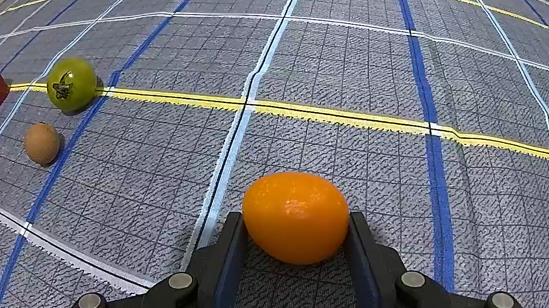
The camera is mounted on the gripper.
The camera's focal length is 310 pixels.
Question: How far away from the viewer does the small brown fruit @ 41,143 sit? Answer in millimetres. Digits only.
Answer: 138

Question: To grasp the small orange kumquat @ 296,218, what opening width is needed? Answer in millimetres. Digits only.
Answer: 37

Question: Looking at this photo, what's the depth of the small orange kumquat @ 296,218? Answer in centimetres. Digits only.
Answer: 9.9

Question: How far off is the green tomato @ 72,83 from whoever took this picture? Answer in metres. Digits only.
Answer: 0.158

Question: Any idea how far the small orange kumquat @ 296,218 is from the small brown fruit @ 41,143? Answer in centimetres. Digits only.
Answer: 15.4

